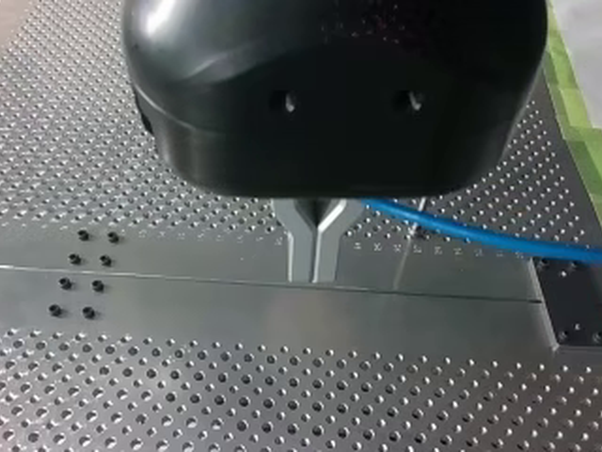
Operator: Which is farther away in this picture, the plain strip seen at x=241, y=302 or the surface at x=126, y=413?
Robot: The plain strip seen at x=241, y=302
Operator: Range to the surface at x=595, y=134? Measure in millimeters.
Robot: 720 millimeters
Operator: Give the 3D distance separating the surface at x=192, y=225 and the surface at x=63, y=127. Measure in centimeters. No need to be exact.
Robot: 23 centimeters
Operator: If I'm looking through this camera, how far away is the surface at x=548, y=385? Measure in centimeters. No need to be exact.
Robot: 49 centimeters
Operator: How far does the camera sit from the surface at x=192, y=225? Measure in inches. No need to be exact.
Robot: 23 inches
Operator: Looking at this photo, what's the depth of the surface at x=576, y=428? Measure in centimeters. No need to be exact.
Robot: 47 centimeters
